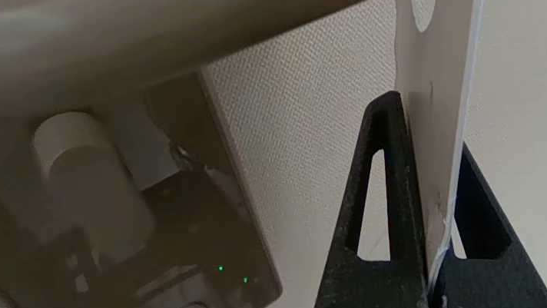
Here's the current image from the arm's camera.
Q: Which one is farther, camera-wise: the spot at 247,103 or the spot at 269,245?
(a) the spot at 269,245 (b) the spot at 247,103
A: a
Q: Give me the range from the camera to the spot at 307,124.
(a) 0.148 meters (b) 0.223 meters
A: b
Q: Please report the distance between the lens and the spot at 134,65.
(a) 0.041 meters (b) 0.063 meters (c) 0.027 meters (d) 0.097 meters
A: d
